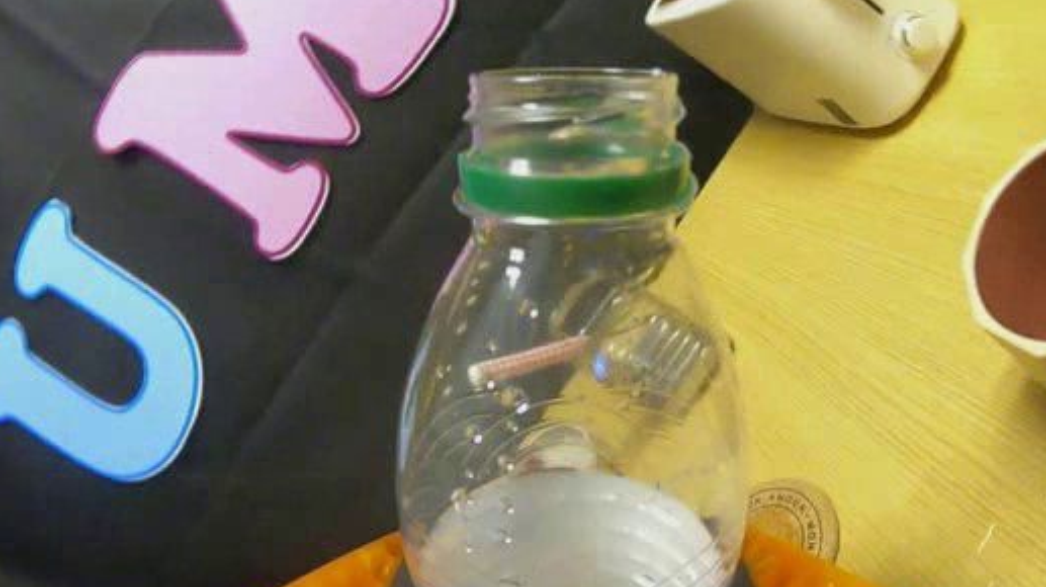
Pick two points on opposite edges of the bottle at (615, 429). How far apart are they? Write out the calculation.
Physical size ≈ 5.3 cm
Endpoints: (401, 429), (741, 429)
Apparent size = 741 − 401 = 340 px
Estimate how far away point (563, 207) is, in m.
0.086
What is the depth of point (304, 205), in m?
0.633
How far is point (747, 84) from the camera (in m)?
0.512
